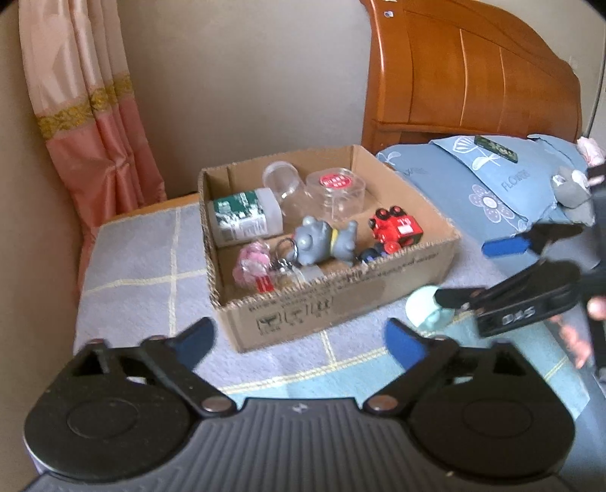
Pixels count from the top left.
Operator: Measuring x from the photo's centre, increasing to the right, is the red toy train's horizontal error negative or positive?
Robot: Positive
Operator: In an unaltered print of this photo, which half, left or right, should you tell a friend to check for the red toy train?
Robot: Right
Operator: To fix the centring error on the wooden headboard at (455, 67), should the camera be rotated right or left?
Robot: Right
